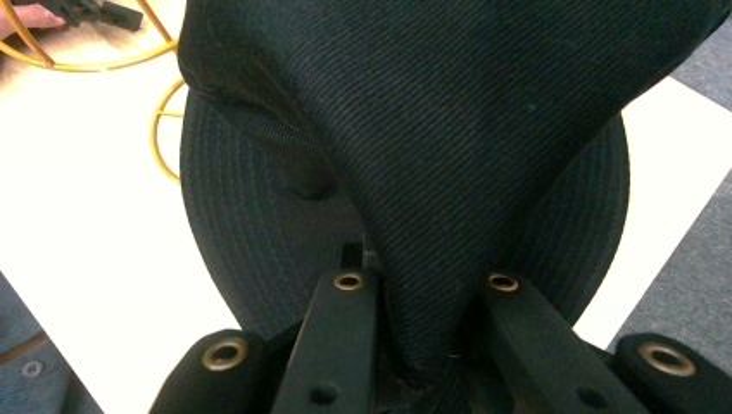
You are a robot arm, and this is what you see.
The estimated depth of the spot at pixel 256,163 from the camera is 151 millimeters.
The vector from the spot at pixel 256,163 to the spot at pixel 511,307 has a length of 113 millimeters.
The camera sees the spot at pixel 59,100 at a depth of 420 millimeters.
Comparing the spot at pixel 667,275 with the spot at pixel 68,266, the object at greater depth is the spot at pixel 667,275.
